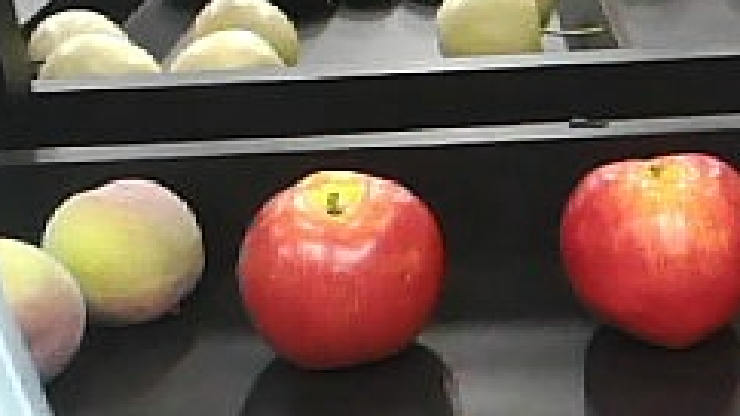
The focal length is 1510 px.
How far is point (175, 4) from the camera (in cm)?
132.6
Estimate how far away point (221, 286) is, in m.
0.821
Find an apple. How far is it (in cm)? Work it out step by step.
Location: (658, 234)
Edges: (663, 157), (663, 344)
Apparent span = 344 − 157 = 187 px
Physical span ≈ 8.9 cm
Depth = focal length × physical span ÷ apparent span = 1510 × 8.9 ÷ 187 = 71.9 cm
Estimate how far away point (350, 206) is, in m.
0.707
